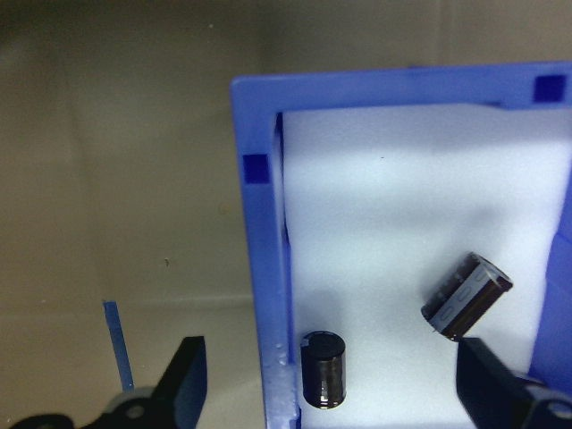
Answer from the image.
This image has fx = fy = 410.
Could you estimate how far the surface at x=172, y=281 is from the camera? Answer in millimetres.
Approximately 299 millimetres.
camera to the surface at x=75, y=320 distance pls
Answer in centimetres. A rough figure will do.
Roughly 31 centimetres.
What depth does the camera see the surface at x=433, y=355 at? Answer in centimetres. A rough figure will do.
Depth: 30 centimetres.
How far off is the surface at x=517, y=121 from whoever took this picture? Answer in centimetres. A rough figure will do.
Around 24 centimetres.
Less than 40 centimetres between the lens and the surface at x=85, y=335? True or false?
true
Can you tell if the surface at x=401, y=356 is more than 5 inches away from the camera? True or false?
true
